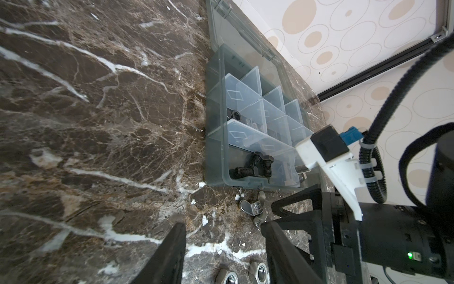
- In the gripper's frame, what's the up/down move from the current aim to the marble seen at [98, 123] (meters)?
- 0.036 metres up
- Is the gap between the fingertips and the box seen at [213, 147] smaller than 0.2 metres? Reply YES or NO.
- YES
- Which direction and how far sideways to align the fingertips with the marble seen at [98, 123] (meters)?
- 0.116 metres to the left
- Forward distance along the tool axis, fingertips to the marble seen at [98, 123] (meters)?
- 0.079 metres
